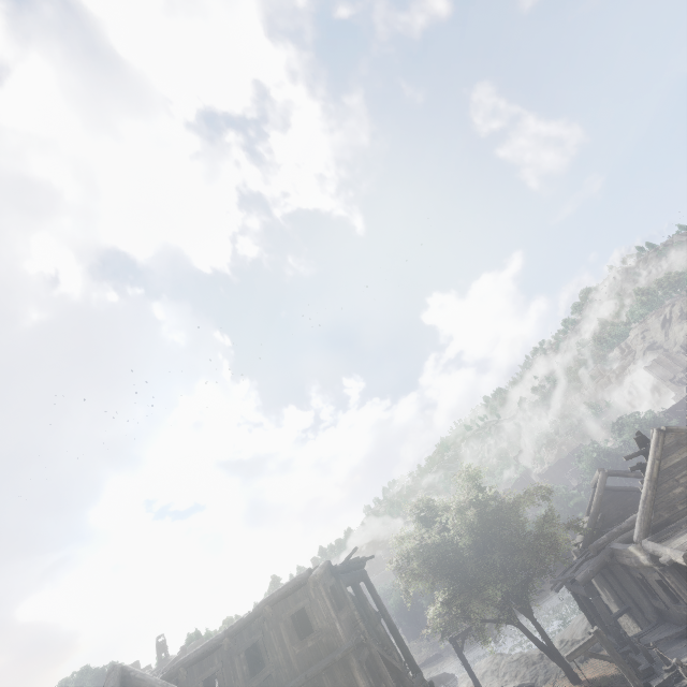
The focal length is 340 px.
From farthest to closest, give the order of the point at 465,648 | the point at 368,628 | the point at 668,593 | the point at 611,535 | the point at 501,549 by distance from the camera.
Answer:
the point at 465,648 > the point at 501,549 > the point at 368,628 > the point at 611,535 > the point at 668,593

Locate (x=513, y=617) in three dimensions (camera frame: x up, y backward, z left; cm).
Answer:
(-1856, -2325, -1152)

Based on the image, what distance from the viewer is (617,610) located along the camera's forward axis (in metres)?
21.4

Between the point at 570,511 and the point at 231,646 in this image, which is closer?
the point at 231,646

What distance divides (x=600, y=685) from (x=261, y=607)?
19830 millimetres

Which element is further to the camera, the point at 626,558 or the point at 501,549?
the point at 501,549

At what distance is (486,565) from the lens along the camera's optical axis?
24.1 meters

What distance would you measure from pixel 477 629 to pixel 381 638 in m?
10.8

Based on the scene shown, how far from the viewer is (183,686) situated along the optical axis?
14.2 meters

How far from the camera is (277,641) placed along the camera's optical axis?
13883mm

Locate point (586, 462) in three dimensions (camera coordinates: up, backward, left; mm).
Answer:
(-19337, -56000, -39638)

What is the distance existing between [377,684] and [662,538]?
12.8 metres

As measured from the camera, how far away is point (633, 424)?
59344 mm

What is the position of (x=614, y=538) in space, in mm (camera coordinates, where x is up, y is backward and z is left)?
(-10440, -18406, -14524)

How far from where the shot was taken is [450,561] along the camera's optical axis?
73.0ft

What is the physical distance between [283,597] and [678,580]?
1527 centimetres

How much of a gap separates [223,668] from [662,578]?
18.0 metres

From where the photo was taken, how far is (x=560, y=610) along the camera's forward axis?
42.8 m

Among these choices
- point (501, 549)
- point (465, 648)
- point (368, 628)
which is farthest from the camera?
point (465, 648)

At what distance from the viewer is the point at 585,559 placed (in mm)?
18859

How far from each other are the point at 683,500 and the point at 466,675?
28.7m

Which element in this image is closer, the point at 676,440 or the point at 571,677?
the point at 676,440

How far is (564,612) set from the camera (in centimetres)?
4200
